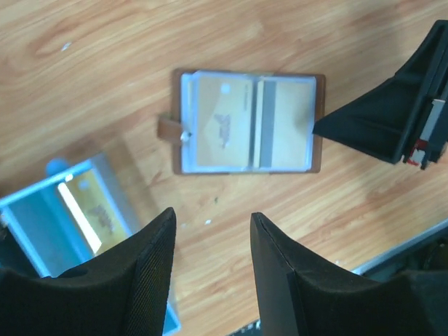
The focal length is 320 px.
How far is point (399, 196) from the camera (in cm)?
36.5
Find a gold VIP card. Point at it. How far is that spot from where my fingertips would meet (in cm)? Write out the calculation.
Where the fingertips would meet: at (212, 217), depth: about 14.9 cm
Gold VIP card: at (250, 113), depth: about 31.0 cm
Ahead = object depth - fingertip depth = 31.0 - 14.9 = 16.1 cm
Right of the fingertips: about 3.6 cm
Down from the fingertips: about -8.2 cm
Distance = sqrt(ahead^2 + right^2 + down^2) = sqrt(16.1^2 + 3.6^2 + (-8.2)^2) = 18.4 cm
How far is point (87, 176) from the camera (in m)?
0.31
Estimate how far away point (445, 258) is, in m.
0.35
